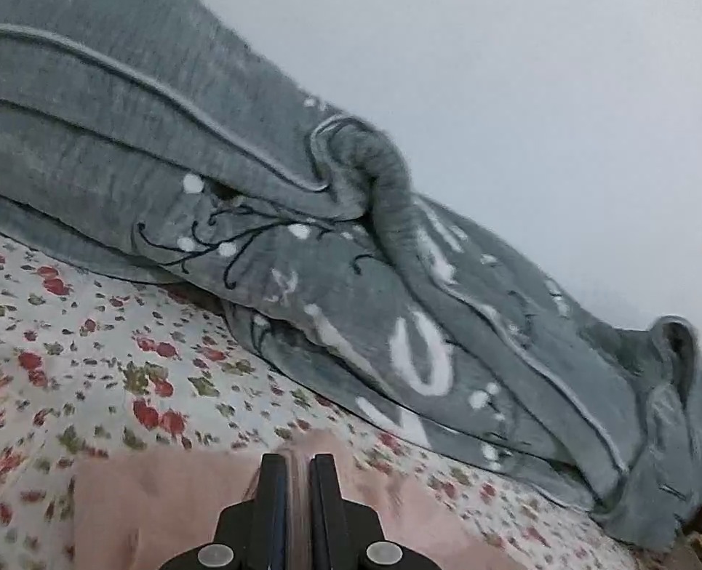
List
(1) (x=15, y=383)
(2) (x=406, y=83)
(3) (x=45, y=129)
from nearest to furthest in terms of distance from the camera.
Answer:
1. (1) (x=15, y=383)
2. (3) (x=45, y=129)
3. (2) (x=406, y=83)

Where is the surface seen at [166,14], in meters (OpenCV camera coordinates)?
(-0.159, -0.262, 0.338)

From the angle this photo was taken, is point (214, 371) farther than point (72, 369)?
Yes

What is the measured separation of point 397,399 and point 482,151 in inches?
18.78

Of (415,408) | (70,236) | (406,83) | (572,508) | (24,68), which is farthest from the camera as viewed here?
(406,83)

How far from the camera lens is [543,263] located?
81.0cm

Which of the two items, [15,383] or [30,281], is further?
[30,281]

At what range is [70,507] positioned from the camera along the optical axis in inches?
7.03

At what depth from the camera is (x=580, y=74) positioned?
678mm

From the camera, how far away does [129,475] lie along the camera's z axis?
208 millimetres

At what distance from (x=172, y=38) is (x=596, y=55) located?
0.727 m

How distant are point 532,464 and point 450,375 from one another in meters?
0.206

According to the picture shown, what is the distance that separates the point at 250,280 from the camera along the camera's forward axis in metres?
0.380

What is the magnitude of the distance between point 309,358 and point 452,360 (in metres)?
0.151

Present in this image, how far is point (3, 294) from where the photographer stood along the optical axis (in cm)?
27.1

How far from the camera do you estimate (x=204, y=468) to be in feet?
0.827

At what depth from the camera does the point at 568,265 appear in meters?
0.818

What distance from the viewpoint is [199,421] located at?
308 millimetres

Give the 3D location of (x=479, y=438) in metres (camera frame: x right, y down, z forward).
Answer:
(0.155, 0.175, 0.491)

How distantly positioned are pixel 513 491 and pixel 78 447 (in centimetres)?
48.7

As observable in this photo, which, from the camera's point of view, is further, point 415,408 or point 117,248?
point 415,408

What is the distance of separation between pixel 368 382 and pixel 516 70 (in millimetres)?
590

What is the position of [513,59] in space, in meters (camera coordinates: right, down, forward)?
(0.283, -0.390, 0.663)
